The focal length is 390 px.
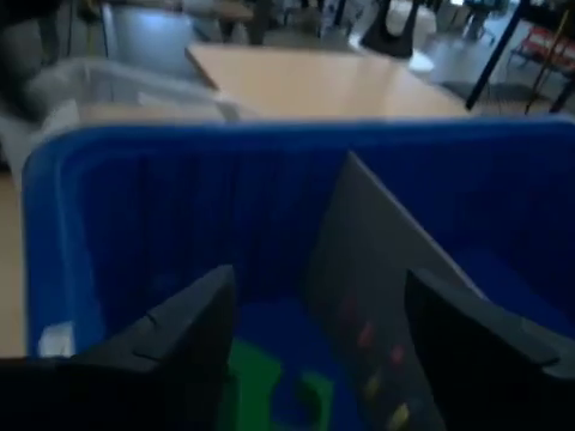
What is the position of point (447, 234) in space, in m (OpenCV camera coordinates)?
(0.197, 0.023, 0.481)

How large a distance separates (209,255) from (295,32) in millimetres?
3288

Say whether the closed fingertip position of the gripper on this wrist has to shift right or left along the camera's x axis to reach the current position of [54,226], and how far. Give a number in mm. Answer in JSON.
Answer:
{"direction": "left", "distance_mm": 118}

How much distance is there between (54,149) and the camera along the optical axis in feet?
0.707

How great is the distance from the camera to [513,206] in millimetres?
491

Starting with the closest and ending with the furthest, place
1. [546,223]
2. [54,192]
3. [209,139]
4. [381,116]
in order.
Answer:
[54,192]
[209,139]
[546,223]
[381,116]

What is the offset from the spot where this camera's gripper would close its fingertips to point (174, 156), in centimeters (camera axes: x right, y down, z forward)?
(-8.5, -5.8, 14.9)

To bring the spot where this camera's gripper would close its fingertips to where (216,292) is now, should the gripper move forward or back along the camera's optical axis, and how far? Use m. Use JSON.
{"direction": "back", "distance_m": 0.023}

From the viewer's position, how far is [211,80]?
0.873m

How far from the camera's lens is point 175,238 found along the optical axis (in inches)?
11.95

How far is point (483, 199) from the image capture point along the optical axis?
0.468 m

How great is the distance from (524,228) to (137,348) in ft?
1.785

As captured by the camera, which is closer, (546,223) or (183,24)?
(546,223)

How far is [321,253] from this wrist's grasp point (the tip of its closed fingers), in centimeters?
26.4

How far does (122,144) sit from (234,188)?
8.8cm

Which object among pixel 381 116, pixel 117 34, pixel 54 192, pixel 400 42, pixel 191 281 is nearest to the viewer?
pixel 54 192

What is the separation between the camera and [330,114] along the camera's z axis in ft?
2.893

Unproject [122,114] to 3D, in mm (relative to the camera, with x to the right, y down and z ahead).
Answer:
(-222, -136, 518)

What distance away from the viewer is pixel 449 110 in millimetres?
1100

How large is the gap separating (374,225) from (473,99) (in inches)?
114.51

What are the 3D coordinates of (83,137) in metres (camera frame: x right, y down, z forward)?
(-0.120, -0.046, 0.226)

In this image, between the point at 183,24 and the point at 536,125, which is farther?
the point at 183,24

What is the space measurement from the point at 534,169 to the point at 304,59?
2.704ft

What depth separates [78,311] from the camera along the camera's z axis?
0.159 meters

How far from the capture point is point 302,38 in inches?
123.90

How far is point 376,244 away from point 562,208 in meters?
0.294

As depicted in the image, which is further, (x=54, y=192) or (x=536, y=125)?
(x=536, y=125)
